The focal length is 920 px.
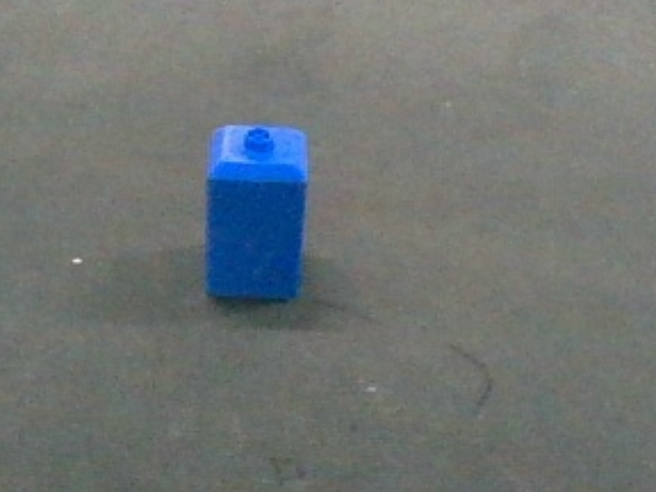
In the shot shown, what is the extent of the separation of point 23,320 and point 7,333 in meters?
0.012

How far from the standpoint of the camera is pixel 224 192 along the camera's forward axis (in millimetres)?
417

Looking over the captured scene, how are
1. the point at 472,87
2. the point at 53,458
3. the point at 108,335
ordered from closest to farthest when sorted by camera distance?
the point at 53,458 → the point at 108,335 → the point at 472,87

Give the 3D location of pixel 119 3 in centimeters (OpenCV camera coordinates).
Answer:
(-18.5, -21.4, 79.1)

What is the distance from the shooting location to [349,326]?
1.455 feet

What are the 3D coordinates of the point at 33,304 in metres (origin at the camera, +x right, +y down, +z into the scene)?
(-0.143, 0.028, 0.439)

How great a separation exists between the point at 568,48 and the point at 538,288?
0.356m

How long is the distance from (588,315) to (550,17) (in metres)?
0.446

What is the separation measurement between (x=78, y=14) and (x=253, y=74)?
18.8cm

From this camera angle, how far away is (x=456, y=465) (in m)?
0.379

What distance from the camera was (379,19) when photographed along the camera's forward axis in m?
0.798

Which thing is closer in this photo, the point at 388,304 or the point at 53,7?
the point at 388,304

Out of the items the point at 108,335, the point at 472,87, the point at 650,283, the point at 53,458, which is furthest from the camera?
the point at 472,87

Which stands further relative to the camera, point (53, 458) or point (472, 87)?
point (472, 87)

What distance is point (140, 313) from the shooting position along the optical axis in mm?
440

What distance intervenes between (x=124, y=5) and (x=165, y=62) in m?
0.131

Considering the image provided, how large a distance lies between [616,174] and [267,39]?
11.88 inches

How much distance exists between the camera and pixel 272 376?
411mm

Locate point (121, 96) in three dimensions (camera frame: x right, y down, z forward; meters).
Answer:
(-0.146, -0.105, 0.635)

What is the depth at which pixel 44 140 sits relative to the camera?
22.66 inches

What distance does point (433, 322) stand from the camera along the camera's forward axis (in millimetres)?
452

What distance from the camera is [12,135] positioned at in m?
0.579

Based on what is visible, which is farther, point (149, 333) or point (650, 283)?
point (650, 283)
